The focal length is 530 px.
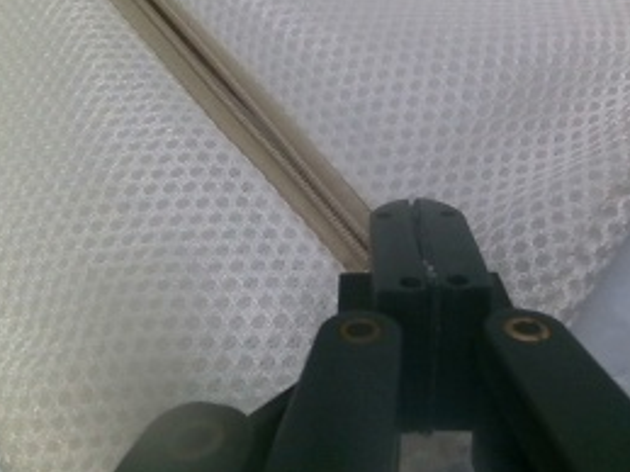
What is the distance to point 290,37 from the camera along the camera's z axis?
0.13 m

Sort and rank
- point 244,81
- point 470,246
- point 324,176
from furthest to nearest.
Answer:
point 244,81 → point 324,176 → point 470,246

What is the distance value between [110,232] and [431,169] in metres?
0.06

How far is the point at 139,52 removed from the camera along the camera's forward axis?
13.0 cm

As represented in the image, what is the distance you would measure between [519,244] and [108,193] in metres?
0.08

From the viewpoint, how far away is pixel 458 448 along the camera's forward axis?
0.272ft

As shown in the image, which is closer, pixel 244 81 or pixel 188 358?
pixel 188 358

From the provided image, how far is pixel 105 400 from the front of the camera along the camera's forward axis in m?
0.09

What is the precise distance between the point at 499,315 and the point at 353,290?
0.90 inches

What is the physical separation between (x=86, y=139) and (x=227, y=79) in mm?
34

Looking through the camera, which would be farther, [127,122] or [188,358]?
[127,122]

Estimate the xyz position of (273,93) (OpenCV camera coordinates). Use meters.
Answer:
(-0.009, -0.033, 0.123)

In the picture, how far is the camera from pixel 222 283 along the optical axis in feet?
0.31

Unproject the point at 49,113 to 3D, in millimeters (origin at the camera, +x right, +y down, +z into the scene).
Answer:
(-59, -28, 124)

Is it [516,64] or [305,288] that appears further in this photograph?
[516,64]

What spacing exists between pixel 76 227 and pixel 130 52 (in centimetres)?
5.0

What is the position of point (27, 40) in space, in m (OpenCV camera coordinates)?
(-0.073, -0.050, 0.141)

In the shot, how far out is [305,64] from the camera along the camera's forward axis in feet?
0.41

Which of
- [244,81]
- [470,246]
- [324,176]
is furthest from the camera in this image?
[244,81]

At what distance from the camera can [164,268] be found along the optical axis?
96mm

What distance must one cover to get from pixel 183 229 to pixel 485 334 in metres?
0.06

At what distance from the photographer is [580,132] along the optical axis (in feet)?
0.33

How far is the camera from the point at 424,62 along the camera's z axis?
0.12 m
